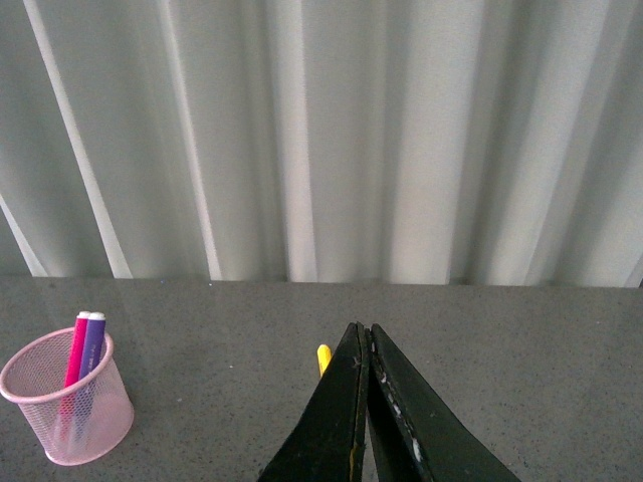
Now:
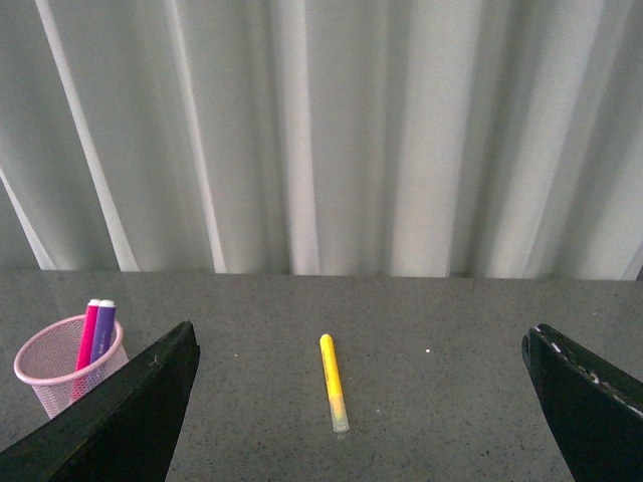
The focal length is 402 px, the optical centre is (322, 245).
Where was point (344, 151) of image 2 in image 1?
[342, 156]
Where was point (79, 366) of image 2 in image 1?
[68, 382]
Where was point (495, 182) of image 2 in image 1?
[496, 187]
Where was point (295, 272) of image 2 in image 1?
[292, 279]
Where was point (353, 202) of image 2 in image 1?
[351, 208]
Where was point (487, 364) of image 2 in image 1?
[489, 375]
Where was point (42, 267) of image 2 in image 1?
[34, 274]
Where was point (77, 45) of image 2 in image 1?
[67, 48]
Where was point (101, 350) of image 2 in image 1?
[91, 365]
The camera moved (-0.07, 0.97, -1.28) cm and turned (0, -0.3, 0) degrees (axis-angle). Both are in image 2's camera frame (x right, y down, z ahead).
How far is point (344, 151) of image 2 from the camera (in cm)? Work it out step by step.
Same point in image 1: (342, 156)
Lens distortion: small
Corrected for the turn = (342, 156) rotated by (0, 0.3, 0) degrees = (344, 156)
Parallax in y = 156 - 151 = 5 px, too small to triangulate
Estimated depth ≈ 56.1 cm
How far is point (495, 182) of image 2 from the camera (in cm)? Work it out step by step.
Same point in image 1: (496, 187)
Lens distortion: small
Corrected for the turn = (496, 187) rotated by (0, 0.3, 0) degrees = (499, 187)
Parallax in y = 187 - 182 = 5 px, too small to triangulate
Estimated depth ≈ 59.8 cm
